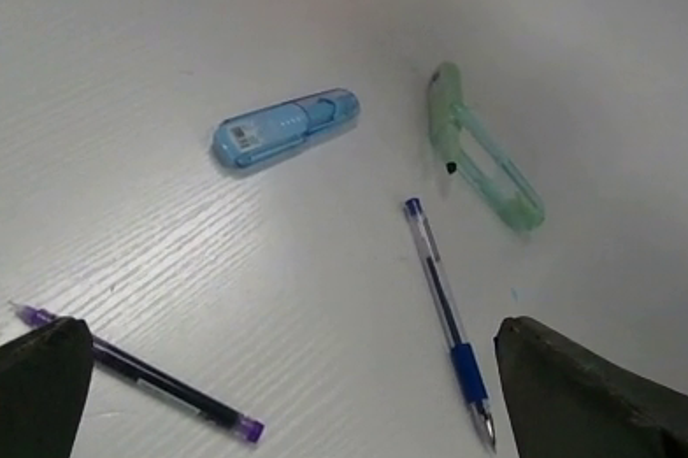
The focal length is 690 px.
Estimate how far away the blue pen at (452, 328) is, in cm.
35.7
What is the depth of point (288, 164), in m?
0.367
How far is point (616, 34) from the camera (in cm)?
49.9
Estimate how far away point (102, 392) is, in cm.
29.1
